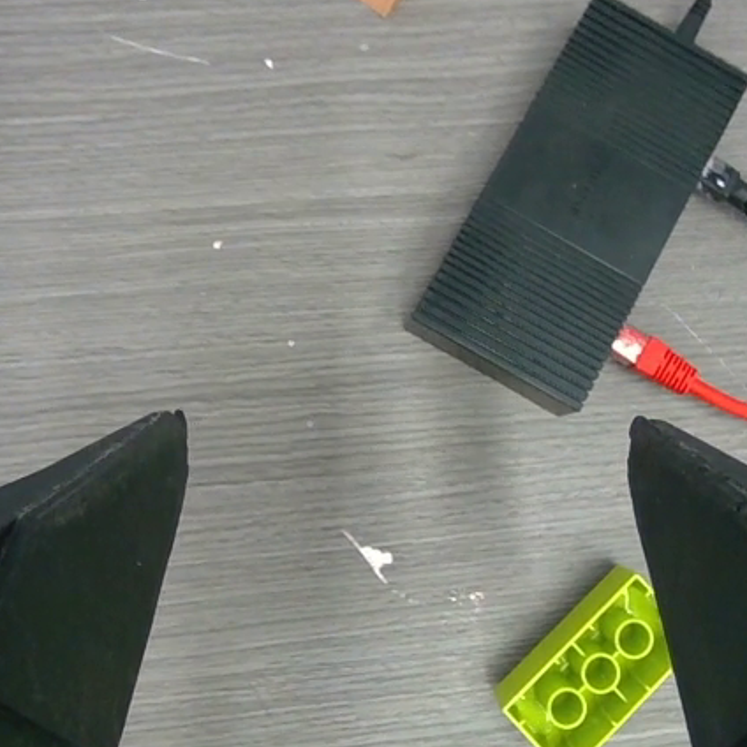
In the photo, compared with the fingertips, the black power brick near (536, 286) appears higher.
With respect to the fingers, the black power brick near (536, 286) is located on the right.
